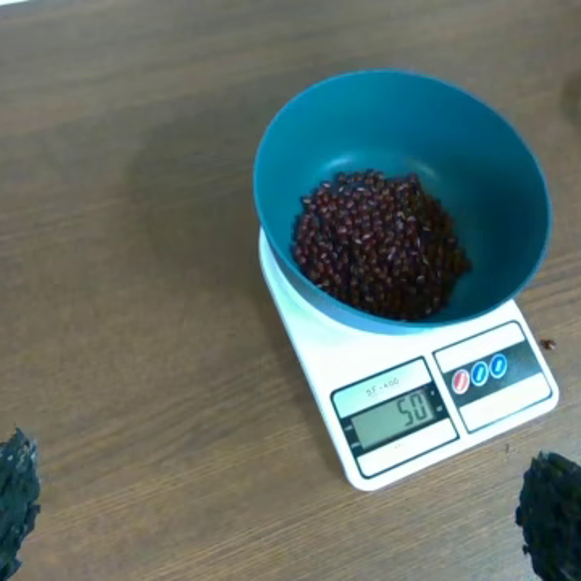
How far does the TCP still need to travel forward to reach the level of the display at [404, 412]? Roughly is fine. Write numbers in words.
Nineteen centimetres.
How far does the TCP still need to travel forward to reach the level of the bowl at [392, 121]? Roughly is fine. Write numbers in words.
Thirty centimetres.
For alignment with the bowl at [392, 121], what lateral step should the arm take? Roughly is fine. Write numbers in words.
Right by seven centimetres.
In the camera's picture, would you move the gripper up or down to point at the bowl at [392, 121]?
Up.
